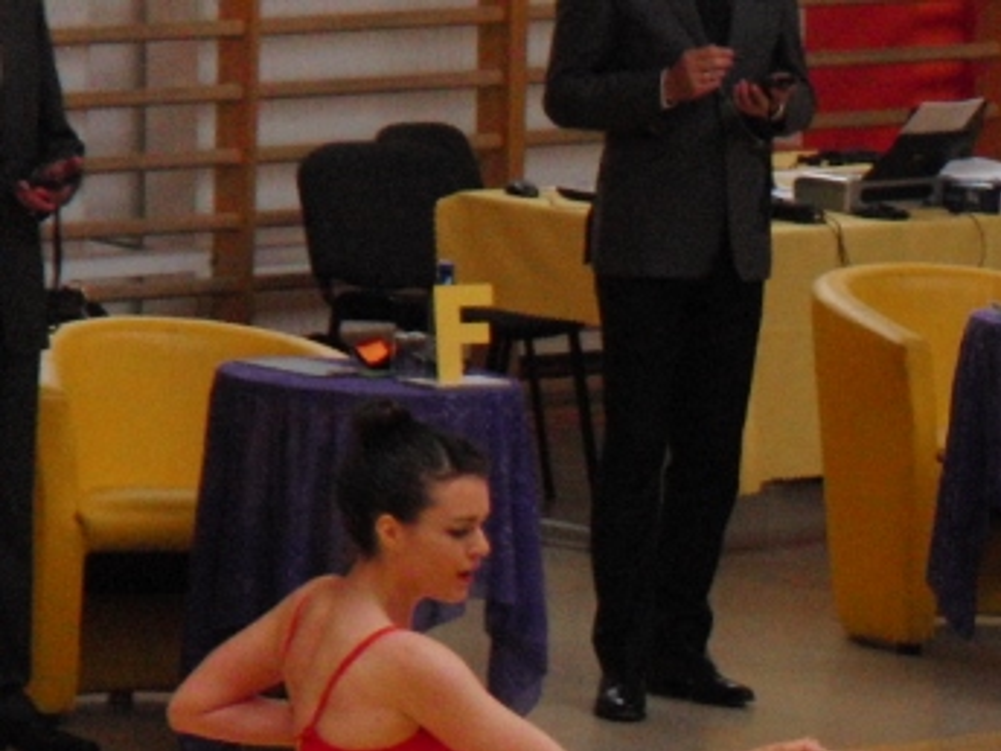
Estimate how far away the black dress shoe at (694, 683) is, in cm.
3992.2
